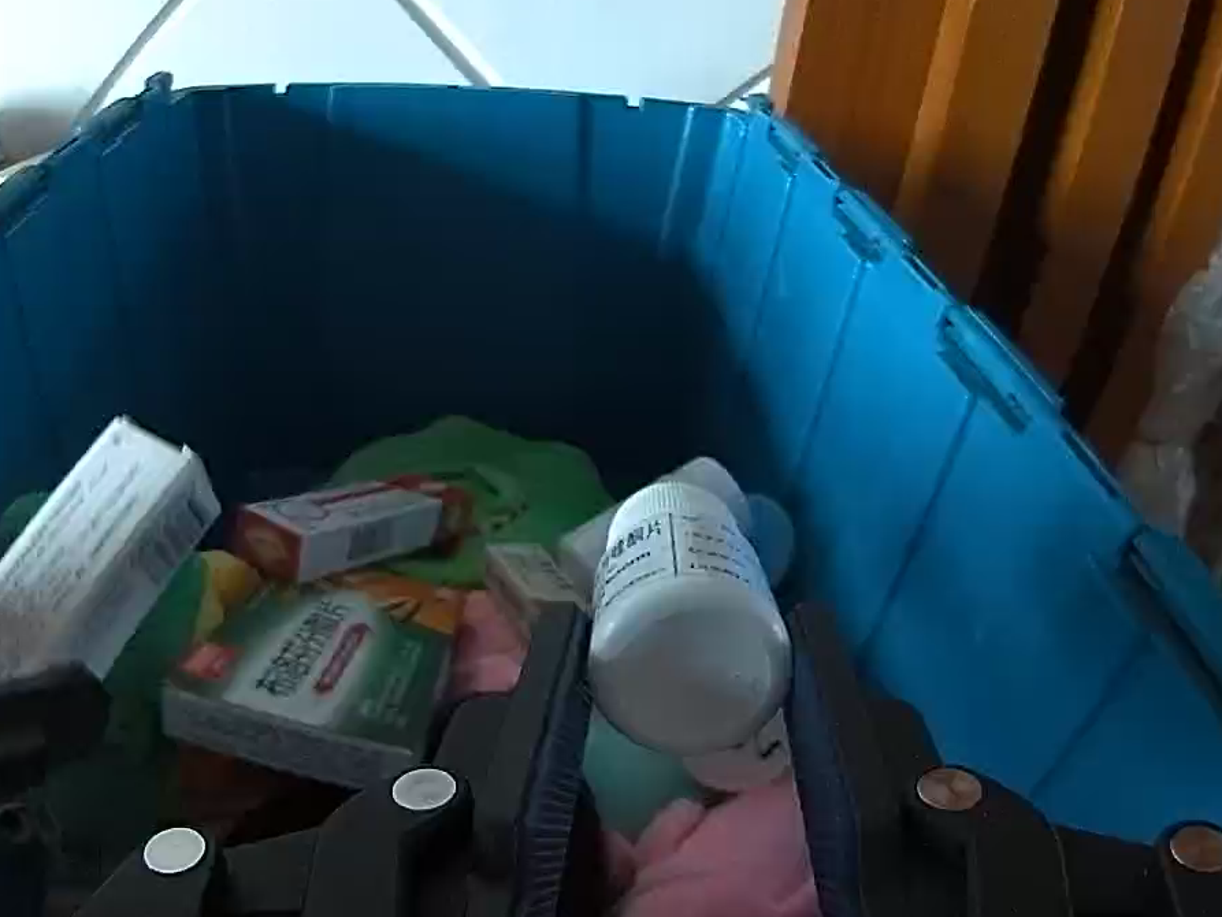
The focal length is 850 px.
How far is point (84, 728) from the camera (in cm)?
11.3
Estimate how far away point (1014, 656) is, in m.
0.229
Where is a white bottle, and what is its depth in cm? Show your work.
Location: (686, 619)
Opposite edges: (594, 619), (782, 619)
Size in the image = 782 - 594 = 188 px
Real size ~ 2.5 cm
Depth = focal length * real size / size in the image = 850 * 2.5 / 188 = 11.3 cm
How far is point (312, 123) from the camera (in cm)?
48.4
